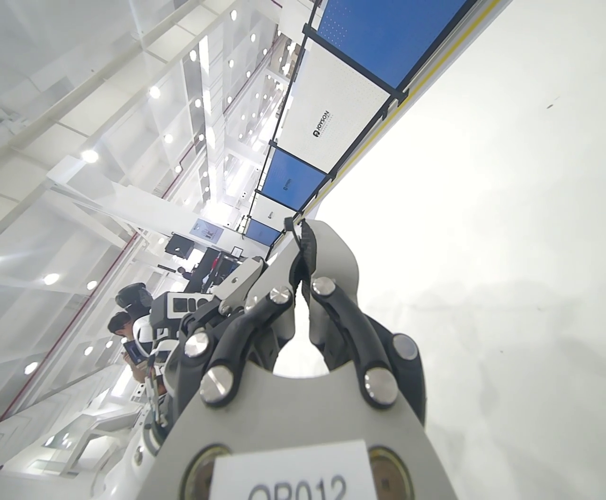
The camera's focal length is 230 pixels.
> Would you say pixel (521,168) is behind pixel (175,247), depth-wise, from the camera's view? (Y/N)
N.
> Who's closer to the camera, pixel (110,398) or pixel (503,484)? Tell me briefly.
Pixel (503,484) is the nearer one.
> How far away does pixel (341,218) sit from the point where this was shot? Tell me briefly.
Depth: 18.8 in.
